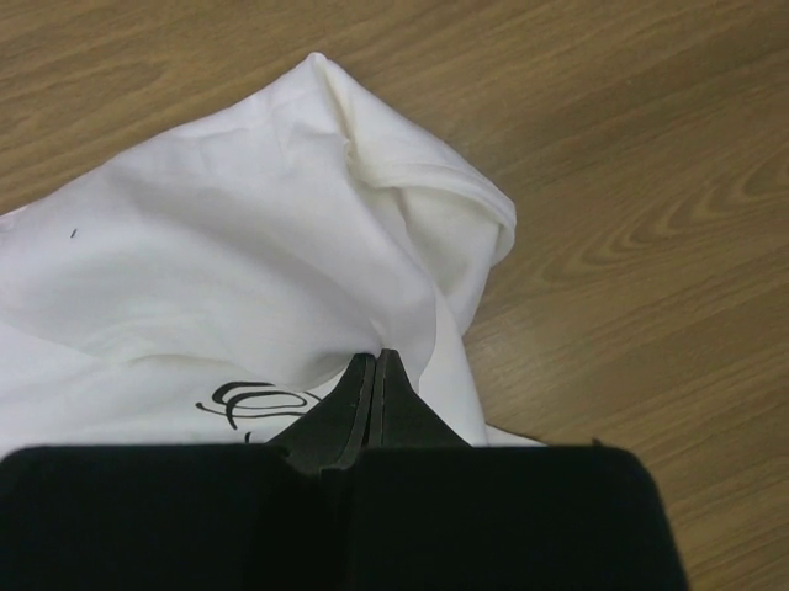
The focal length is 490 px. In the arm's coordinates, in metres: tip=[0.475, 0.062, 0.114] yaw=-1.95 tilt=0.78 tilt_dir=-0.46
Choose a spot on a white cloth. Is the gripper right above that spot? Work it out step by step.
White cloth: pixel (297, 230)
Where the gripper would land: (372, 333)
Offset right in the picture: about -0.031 m
Offset up in the picture: about 0.043 m
Picture right, in the arm's axes = (cos(yaw), sin(yaw)) = (cos(-1.95), sin(-1.95)) = (-0.370, -0.929)
Picture up, in the arm's axes = (-sin(yaw), cos(yaw)) = (0.929, -0.370)
Move = offset right * picture right + offset up * picture up = -0.031 * (-0.370, -0.929) + 0.043 * (0.929, -0.370) = (0.051, 0.013) m
New position = tip + move = (0.475, 0.062) + (0.051, 0.013) = (0.526, 0.075) m
Length of the move = sqrt(0.051^2 + 0.013^2) = 0.053 m
Lined up (within 0.02 m)? 0.053 >= 0.02, so no
